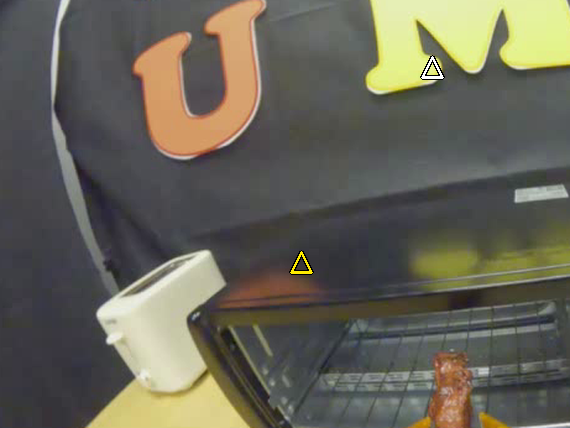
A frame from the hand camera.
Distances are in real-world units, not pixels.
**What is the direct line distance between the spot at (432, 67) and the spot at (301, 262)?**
Around 41.0 cm, point to point.

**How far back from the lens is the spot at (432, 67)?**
Estimated at 52.9 cm.

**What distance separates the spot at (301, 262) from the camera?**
About 31.7 cm from the camera.

